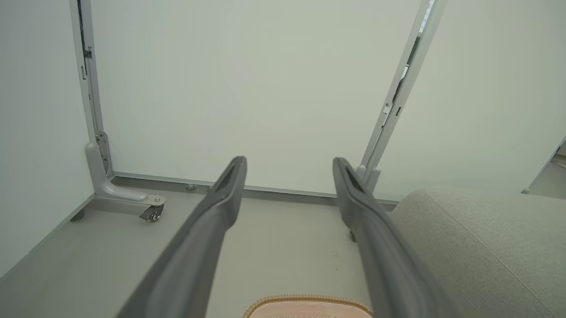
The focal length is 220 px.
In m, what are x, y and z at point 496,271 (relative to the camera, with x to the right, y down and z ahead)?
(0.408, 0.229, 0.388)

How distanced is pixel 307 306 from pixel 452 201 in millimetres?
448

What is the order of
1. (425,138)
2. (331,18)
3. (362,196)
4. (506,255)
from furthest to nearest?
(425,138), (331,18), (506,255), (362,196)

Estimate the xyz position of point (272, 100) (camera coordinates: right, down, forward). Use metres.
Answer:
(-0.034, -0.177, 0.730)

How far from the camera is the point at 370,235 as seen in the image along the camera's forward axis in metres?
0.07

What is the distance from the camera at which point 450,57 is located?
2.410 feet

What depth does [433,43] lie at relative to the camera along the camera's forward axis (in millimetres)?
708

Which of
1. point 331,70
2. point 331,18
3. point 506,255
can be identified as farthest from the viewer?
point 331,70

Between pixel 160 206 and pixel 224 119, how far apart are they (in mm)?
362

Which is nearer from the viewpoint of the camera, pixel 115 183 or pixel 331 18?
pixel 331 18

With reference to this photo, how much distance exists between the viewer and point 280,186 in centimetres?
88.9

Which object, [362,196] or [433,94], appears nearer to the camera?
[362,196]

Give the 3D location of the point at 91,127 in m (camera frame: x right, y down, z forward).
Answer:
(-0.551, -0.072, 0.601)

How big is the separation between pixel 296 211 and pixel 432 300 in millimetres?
883

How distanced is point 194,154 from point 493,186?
1.39 m

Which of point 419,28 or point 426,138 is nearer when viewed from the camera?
point 419,28

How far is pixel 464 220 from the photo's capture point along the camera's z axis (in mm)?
490

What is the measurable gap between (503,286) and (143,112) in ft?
3.27

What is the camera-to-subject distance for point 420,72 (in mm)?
747

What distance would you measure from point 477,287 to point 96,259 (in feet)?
2.98

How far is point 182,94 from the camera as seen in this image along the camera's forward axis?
0.69 meters

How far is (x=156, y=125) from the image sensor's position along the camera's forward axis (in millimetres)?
721

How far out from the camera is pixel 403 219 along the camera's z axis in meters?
0.62
